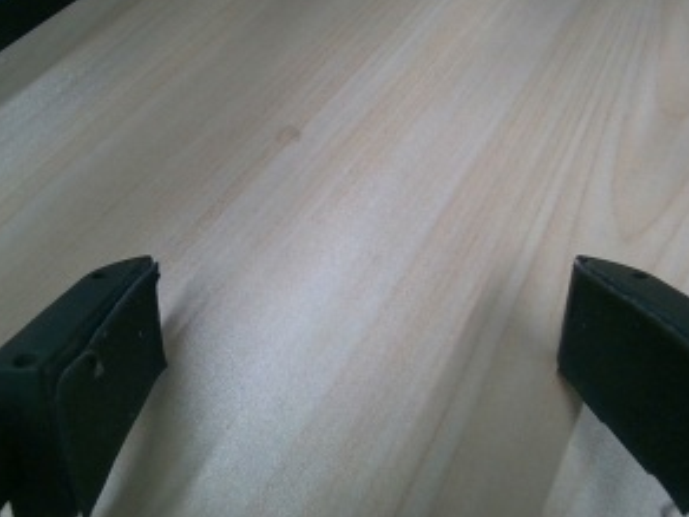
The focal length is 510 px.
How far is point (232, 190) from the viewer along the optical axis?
11.9cm

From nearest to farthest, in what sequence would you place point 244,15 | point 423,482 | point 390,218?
point 423,482
point 390,218
point 244,15

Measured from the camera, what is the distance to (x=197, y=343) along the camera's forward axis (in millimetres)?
101

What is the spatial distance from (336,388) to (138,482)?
3.9 cm

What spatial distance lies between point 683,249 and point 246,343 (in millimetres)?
99

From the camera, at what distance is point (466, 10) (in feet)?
0.508

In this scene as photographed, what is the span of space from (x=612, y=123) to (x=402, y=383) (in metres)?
0.090

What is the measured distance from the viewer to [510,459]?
0.310 feet

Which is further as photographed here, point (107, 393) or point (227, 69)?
point (227, 69)

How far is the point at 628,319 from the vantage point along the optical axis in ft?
0.245

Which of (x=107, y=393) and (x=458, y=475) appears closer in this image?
(x=107, y=393)

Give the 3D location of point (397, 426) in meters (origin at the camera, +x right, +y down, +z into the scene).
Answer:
(0.010, 0.031, 0.096)

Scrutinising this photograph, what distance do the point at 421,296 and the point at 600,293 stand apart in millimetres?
37

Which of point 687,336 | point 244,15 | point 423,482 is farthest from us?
point 244,15

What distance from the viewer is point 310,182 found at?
121mm

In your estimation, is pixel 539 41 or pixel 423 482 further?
pixel 539 41

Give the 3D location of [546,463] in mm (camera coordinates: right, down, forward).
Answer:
(36, 37, 94)

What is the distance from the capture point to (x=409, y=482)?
0.091 metres

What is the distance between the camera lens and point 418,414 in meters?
0.097

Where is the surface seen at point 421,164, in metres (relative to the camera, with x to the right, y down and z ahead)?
(0.018, -0.023, 0.126)

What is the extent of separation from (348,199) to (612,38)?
98 mm

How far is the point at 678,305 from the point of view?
7.2 cm

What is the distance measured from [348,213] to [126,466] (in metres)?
0.068
